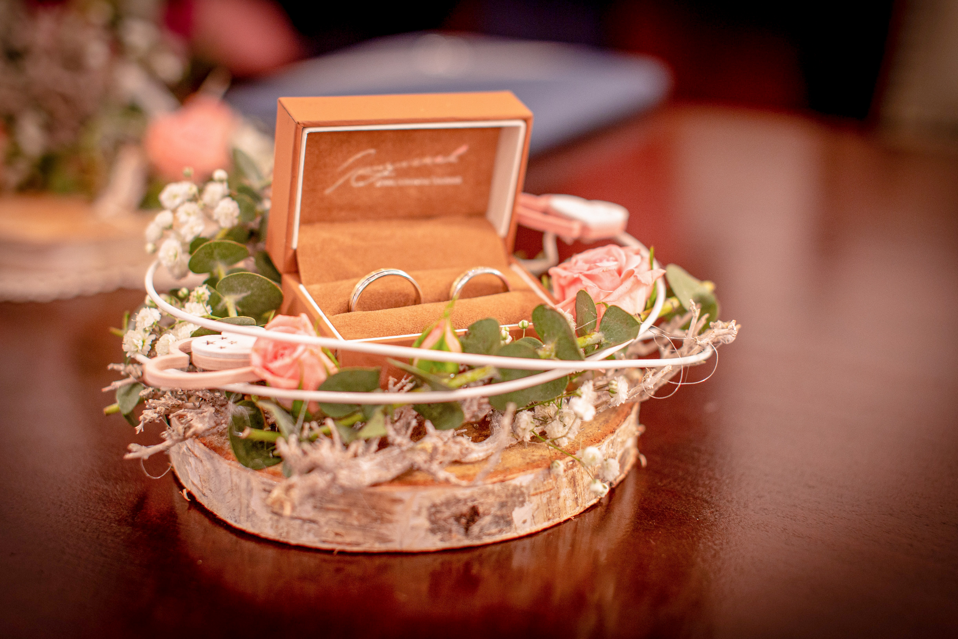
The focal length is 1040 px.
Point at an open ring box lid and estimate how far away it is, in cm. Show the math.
Pixel: (398, 210)
Edge pixels: (266, 244), (523, 177)
Size in the image = √((523 - 266)² + (244 - 177)²) = 266 px
True size ≈ 8.3 cm
Distance from the camera = focal length · true size / size in the image = 1040 · 8.3 / 266 = 32.5 cm
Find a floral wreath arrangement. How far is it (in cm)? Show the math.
Pixel: (425, 411)
Edge pixels: (114, 368), (732, 339)
Size in the image = √((732 - 114)² + (368 - 339)²) = 619 px
True size ≈ 16.2 cm
Distance from the camera = focal length · true size / size in the image = 1040 · 16.2 / 619 = 27.2 cm
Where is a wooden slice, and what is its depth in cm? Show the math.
Pixel: (415, 496)
Edge pixels: (208, 508), (622, 477)
Size in the image = √((622 - 208)² + (508 - 477)²) = 415 px
True size ≈ 10.7 cm
Distance from the camera = focal length · true size / size in the image = 1040 · 10.7 / 415 = 26.8 cm
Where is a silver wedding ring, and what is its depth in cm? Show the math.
Pixel: (379, 276)
Edge pixels: (353, 289), (418, 282)
Size in the image = √((418 - 353)² + (289 - 282)²) = 65 px
True size ≈ 1.9 cm
Distance from the camera = focal length · true size / size in the image = 1040 · 1.9 / 65 = 30.4 cm
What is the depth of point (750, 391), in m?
0.36
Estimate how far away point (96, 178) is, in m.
0.49
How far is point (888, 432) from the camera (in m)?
0.34
